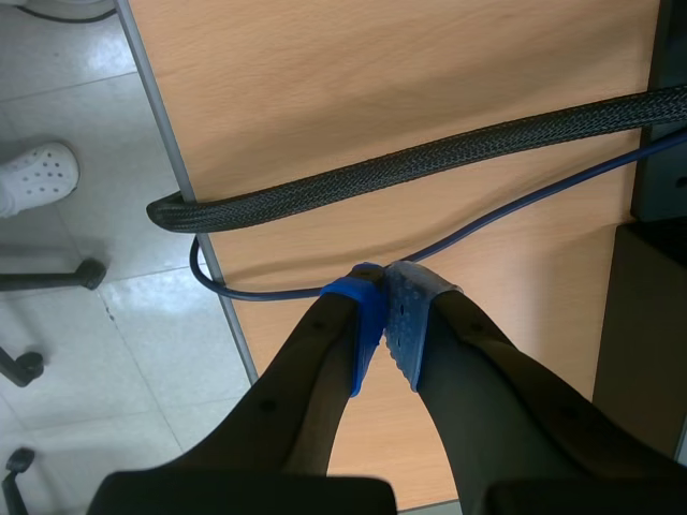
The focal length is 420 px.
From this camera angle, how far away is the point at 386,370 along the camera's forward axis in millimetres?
287

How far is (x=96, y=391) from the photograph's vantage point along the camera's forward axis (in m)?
1.283

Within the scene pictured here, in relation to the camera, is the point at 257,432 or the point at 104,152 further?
the point at 104,152

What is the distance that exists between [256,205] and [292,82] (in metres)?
0.062

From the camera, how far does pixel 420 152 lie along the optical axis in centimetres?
19.1

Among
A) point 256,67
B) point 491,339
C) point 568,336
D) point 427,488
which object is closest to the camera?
point 491,339

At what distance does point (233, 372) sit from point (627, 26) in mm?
1232

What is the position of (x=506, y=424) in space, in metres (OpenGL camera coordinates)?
(0.028, -0.028, -0.075)

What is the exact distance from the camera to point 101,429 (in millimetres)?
1361

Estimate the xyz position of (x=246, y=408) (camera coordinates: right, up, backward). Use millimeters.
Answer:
(-17, -24, -70)

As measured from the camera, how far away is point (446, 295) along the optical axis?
107 millimetres

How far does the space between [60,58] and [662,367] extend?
1.102 m

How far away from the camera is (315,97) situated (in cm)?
20.6

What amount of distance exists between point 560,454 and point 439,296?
51 mm

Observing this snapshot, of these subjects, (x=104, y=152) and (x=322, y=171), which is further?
(x=104, y=152)

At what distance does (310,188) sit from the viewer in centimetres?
19.7

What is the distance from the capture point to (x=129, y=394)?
1.289 m
